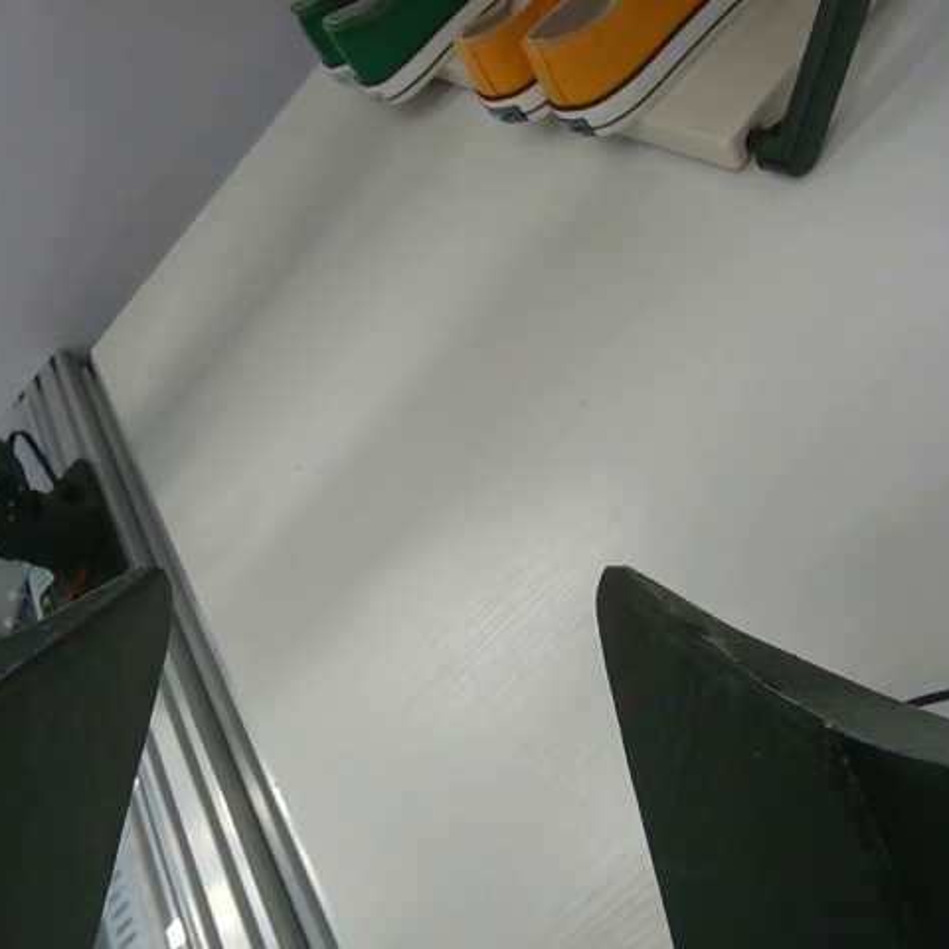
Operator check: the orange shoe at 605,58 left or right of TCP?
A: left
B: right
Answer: B
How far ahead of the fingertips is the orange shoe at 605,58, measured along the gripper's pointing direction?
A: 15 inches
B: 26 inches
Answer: A
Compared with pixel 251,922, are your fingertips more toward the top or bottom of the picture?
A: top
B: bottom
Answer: A
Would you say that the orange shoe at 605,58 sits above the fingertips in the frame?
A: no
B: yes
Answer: B
